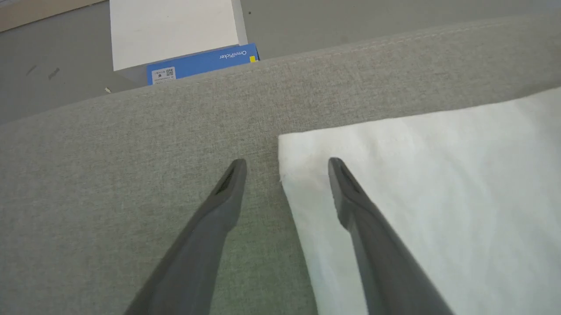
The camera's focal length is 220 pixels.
lens-to-point (138, 235) distance: 12 centimeters
point (50, 248)–point (138, 235) distance: 6 centimeters
camera depth of point (136, 222): 12 centimeters
point (51, 155) compared to point (246, 277), nearer: Point (246, 277)
distance from point (246, 277) to point (136, 222): 7 centimeters
Euclidean point (223, 304)–point (51, 155): 15 centimeters
point (50, 248) camera distance: 13 centimeters
sensor-to-point (58, 205) distance: 13 centimeters
